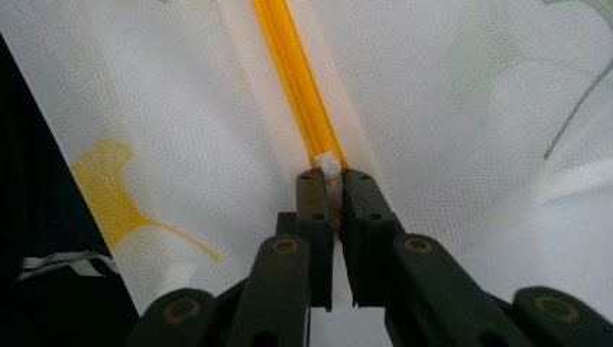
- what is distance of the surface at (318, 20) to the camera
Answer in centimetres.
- 12 cm
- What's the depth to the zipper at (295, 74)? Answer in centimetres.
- 12 cm
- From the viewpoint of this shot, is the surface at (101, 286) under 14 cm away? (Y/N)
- N
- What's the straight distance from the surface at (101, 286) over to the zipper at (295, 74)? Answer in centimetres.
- 26 cm
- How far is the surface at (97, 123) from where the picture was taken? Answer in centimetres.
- 12 cm
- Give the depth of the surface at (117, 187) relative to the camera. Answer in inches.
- 5 in
